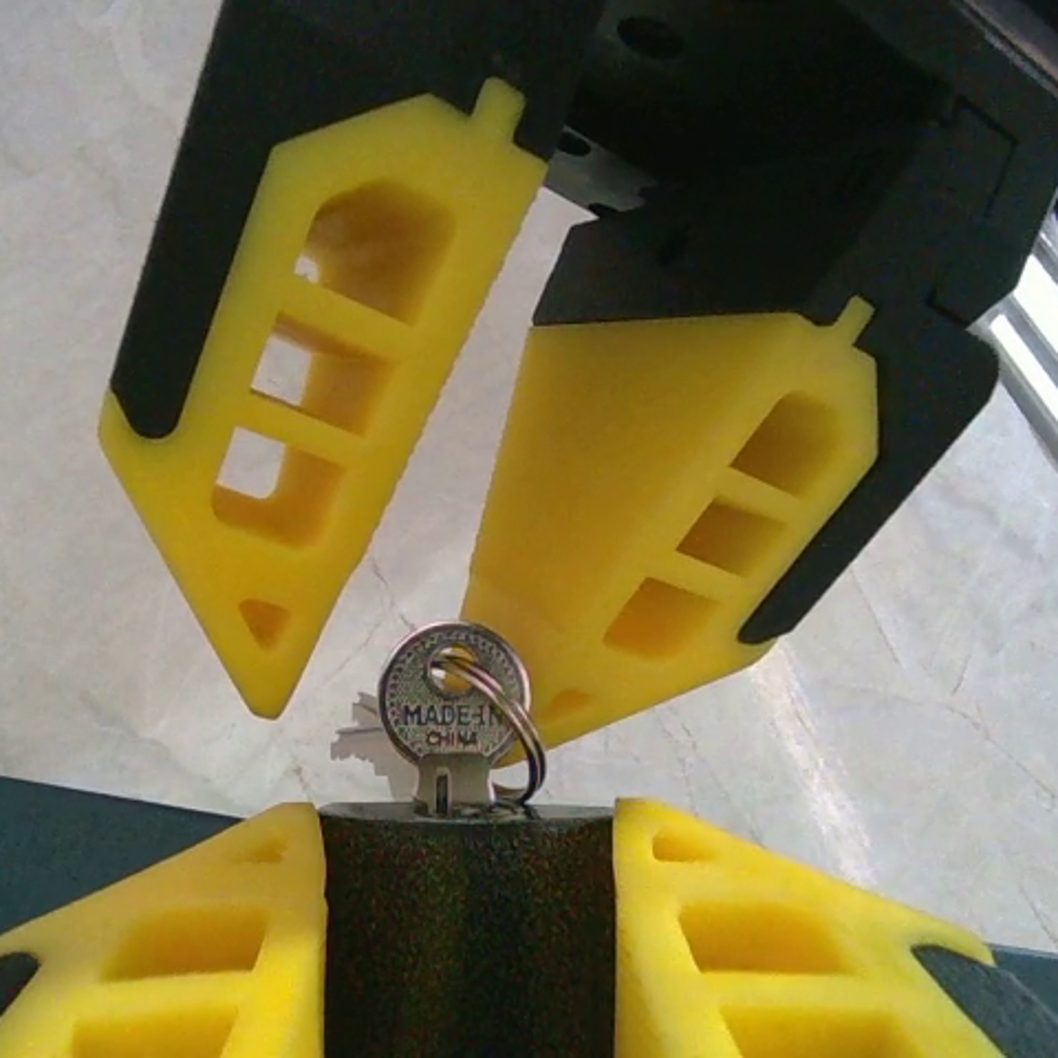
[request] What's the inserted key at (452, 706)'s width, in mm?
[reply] approx. 15 millimetres
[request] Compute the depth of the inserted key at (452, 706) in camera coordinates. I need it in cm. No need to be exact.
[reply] approx. 9 centimetres
